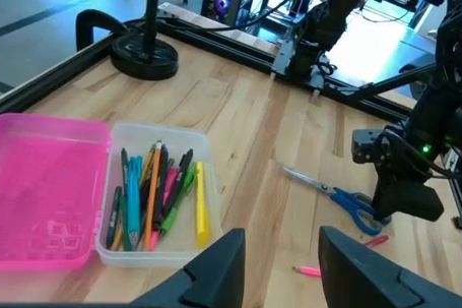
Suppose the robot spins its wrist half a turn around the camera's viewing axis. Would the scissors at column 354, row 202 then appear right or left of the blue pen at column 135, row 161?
left
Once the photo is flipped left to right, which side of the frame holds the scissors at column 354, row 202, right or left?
left
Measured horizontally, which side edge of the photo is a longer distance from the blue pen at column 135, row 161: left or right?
right
